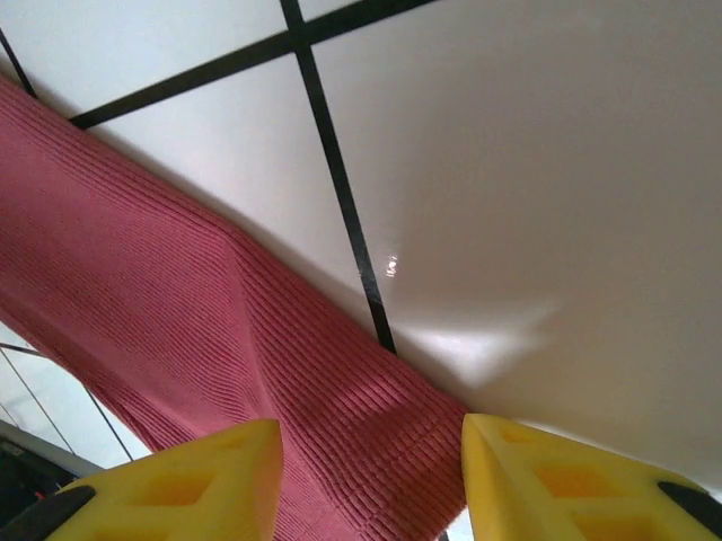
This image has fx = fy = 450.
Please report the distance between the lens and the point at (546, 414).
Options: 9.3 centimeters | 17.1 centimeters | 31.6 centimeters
9.3 centimeters
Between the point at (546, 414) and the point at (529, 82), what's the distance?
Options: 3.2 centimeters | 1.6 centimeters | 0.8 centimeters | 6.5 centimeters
6.5 centimeters
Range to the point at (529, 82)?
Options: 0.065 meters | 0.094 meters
0.065 meters
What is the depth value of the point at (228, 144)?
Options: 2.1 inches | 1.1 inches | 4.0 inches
4.0 inches
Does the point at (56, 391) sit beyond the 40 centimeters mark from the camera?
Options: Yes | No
No
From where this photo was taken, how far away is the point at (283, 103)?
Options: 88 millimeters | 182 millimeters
88 millimeters
